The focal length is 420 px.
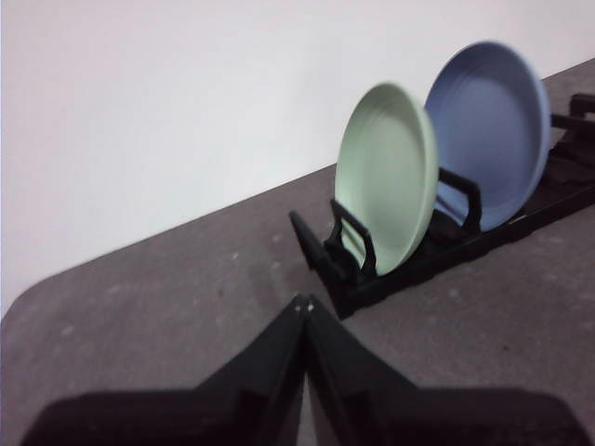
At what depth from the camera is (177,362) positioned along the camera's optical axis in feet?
1.430

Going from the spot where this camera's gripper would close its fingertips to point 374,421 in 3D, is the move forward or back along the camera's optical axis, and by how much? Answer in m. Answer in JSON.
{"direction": "back", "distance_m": 0.078}

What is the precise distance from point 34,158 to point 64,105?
0.316 feet

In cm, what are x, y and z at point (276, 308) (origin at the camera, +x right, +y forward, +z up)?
(-3.1, 46.4, -9.4)

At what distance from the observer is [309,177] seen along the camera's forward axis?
771 mm

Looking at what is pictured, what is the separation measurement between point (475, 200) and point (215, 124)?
45.3 cm

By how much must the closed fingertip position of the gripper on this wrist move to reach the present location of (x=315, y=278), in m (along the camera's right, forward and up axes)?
(0.013, 0.361, -0.037)

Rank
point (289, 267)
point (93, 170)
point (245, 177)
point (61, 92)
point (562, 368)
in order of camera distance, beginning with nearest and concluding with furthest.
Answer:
point (562, 368) < point (289, 267) < point (61, 92) < point (93, 170) < point (245, 177)

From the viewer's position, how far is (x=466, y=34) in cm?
77.7

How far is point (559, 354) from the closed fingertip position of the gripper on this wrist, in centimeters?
27.0

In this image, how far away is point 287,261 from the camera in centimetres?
54.3

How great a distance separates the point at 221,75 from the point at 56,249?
405 mm

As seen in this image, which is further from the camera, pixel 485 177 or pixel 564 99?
pixel 564 99

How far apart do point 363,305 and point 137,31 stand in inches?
20.47

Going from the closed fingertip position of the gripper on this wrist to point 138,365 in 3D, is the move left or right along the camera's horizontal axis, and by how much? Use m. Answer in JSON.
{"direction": "left", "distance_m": 0.176}

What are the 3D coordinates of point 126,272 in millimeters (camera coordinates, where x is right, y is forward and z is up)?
(-273, 652, -76)

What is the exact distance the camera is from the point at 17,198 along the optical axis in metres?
0.670

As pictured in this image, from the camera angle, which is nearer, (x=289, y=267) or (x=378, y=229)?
(x=378, y=229)

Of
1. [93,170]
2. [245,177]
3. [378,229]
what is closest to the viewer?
[378,229]

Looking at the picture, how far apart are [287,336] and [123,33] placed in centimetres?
66.1

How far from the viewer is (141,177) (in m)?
0.712

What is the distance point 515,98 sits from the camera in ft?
1.373

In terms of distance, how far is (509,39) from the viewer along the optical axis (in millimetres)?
804

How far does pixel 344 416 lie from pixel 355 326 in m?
0.340

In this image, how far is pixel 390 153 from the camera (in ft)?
1.480

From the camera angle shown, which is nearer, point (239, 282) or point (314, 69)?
point (239, 282)

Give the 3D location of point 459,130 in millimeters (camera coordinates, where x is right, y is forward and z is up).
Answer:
(179, 488, 107)
